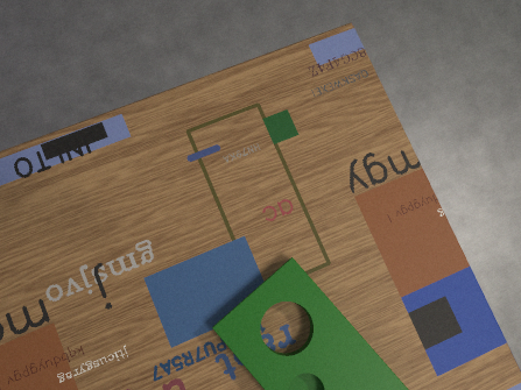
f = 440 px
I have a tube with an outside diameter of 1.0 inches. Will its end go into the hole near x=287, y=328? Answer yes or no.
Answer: Yes
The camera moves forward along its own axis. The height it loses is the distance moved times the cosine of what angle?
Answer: 13°
